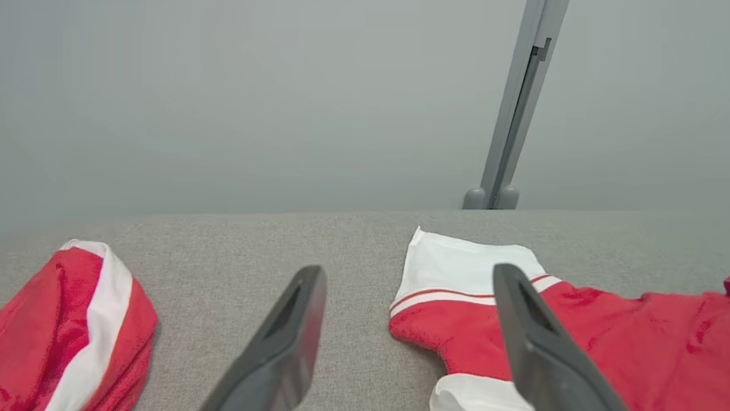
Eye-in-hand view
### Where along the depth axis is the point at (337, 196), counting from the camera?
29.8 inches

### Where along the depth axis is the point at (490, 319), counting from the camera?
11.1 inches

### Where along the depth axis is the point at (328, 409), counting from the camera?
10.1 inches

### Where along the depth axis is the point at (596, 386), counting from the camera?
2.6 inches

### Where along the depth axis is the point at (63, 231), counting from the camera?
17.2 inches

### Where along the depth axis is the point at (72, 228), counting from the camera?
17.5 inches

